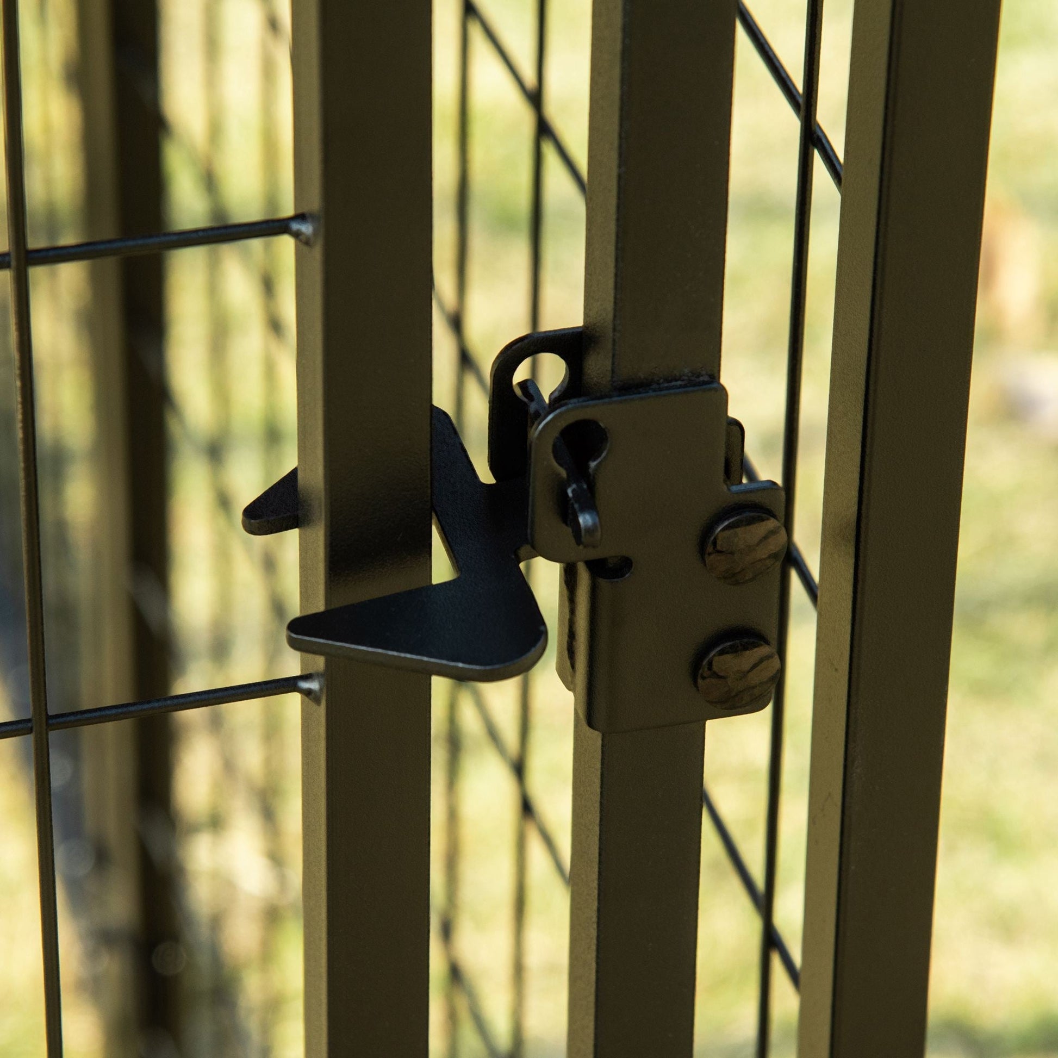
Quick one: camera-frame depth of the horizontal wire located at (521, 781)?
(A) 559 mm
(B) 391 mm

(A) 559 mm

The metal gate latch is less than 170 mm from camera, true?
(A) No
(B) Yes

(A) No

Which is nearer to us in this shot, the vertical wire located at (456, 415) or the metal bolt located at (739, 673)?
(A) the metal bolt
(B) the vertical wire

(A) the metal bolt

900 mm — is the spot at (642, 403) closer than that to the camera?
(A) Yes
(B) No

(A) Yes

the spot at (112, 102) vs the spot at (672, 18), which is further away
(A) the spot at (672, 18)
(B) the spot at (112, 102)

(B) the spot at (112, 102)

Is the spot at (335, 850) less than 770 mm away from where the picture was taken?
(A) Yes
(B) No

(A) Yes

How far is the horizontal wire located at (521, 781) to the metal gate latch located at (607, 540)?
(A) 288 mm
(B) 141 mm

(B) 141 mm

